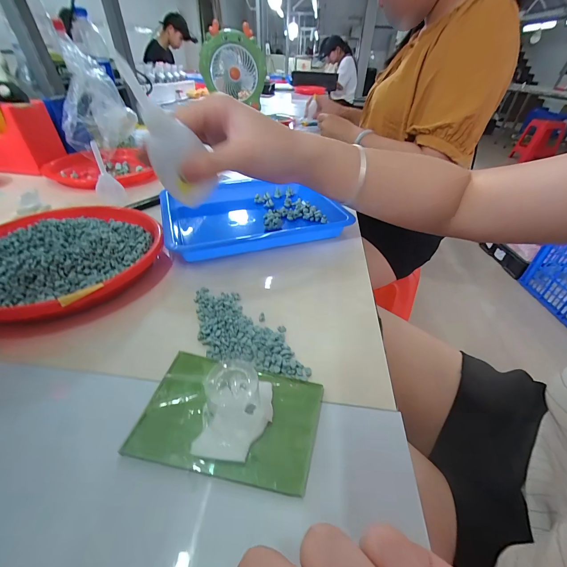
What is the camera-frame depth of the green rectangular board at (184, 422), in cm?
17.0
